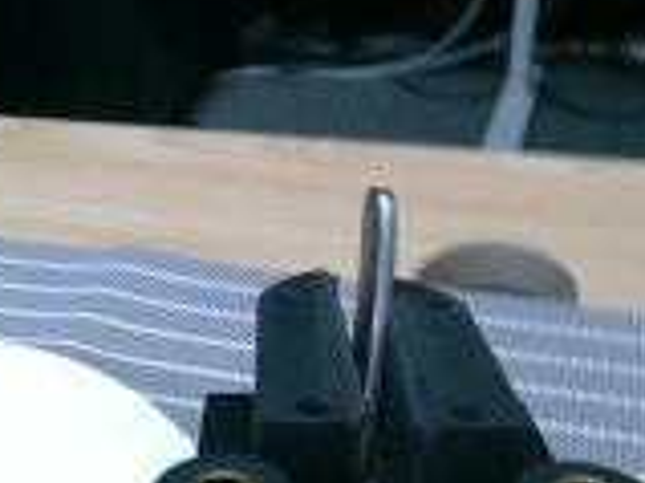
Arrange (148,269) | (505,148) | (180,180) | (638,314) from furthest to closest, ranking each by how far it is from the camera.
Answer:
(505,148) → (180,180) → (148,269) → (638,314)

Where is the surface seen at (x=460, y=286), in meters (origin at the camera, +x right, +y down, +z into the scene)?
(0.042, 0.014, 0.277)

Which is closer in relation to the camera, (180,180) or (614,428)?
(614,428)

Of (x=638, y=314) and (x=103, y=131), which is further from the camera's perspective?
(x=103, y=131)

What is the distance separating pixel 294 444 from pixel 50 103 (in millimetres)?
1502

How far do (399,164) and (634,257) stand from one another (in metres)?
0.096

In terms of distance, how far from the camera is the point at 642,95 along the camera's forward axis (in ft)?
5.624

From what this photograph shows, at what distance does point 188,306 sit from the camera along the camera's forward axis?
276 mm

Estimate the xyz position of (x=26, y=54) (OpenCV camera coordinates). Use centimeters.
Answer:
(-48.3, -30.2, 142.7)

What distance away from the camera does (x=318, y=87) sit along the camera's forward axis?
1.847 metres

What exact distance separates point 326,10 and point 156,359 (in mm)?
1822

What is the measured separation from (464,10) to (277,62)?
0.412 m

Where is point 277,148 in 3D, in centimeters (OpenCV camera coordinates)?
(-1.9, -3.7, 35.8)

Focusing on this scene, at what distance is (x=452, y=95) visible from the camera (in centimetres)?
176.9

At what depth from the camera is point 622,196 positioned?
1.030ft

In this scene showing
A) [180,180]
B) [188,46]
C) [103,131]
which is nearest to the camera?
[180,180]

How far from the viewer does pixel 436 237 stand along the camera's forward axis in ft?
0.984

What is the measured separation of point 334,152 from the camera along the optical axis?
353 mm

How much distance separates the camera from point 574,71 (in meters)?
1.815

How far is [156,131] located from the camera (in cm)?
37.5

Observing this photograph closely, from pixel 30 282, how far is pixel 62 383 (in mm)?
78

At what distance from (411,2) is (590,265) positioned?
1713 millimetres

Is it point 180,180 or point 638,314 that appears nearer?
point 638,314
